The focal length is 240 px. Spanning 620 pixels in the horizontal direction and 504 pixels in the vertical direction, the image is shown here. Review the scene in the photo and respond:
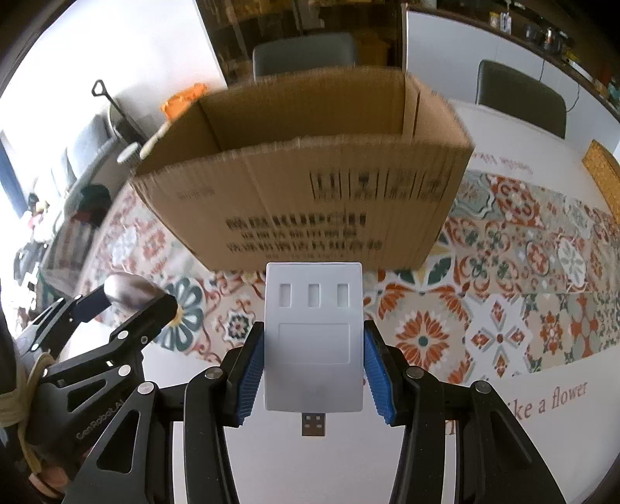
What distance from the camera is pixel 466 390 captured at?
2.63 inches

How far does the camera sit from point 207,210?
157 millimetres

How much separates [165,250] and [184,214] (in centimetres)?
17.6

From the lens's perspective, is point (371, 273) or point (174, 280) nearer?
point (371, 273)

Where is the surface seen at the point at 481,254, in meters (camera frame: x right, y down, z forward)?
(0.193, -0.015, 0.225)

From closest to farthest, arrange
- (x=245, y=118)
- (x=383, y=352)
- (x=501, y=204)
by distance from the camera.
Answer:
(x=383, y=352) < (x=245, y=118) < (x=501, y=204)

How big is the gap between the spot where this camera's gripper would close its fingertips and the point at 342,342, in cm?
2.5

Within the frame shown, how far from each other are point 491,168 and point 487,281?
0.703 ft

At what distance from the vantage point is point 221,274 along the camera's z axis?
262 mm

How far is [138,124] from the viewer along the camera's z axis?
1.314 metres

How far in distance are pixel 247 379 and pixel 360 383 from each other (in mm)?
54

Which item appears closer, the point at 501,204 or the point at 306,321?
the point at 306,321

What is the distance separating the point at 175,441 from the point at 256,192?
26.7cm

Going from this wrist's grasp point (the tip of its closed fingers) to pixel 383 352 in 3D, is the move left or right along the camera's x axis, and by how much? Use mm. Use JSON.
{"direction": "right", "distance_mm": 27}

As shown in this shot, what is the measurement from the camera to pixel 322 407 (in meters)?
0.100

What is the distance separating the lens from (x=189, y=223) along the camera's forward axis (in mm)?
173

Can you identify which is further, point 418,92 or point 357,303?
point 418,92

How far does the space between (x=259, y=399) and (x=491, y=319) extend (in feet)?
0.802

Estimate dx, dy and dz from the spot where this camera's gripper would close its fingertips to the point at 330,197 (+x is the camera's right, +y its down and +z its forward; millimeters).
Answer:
(9, -79, 12)

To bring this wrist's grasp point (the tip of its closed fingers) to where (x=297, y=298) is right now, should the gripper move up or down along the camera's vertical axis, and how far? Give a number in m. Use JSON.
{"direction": "up", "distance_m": 0.022}

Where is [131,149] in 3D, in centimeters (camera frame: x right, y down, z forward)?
(-117.3, -75.8, 105.9)

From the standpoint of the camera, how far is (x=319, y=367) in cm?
10.4

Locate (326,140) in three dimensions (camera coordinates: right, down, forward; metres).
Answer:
(0.006, -0.062, 0.107)

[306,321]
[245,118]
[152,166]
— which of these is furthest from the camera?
[245,118]

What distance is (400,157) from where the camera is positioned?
0.108 metres

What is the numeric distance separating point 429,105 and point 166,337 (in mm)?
354

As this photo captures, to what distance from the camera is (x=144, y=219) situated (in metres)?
0.341
